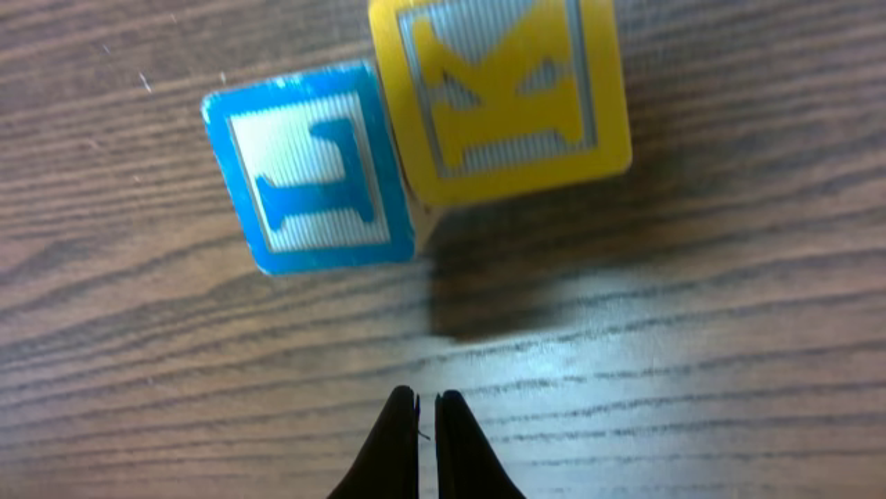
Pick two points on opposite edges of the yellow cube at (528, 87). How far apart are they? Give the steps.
Actual span ≈ 2.9 cm
Opposite edges: (390, 106), (620, 76)
Span in pixels = √((620 − 390)² + (106 − 76)²) = 232 px
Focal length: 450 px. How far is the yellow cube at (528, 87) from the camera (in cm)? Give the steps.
Distance = focal length × actual span / span in pixels = 450 × 2.9 / 232 = 5.6 cm
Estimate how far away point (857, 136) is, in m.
0.08
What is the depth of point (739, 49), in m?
0.08
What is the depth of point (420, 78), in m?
0.06
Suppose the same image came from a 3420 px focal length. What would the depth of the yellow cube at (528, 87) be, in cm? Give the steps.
Distance = focal length × actual span / span in pixels = 3420 × 2.9 / 232 = 42.8 cm
